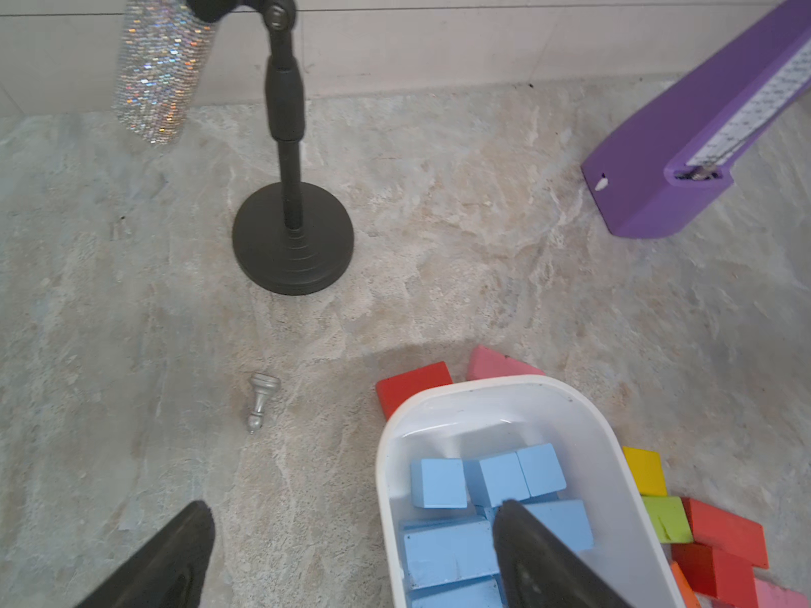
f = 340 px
right shift needed to reach the white bin at (476,419)? Yes
how far is the hand from the yellow cube at (641,459) at the finger tips
Use centimeters. Close to 26.9 centimetres.
Tell me the distance from the viewpoint to the white bin at (476,419). Use centimeters. Roughly 27.2 centimetres.
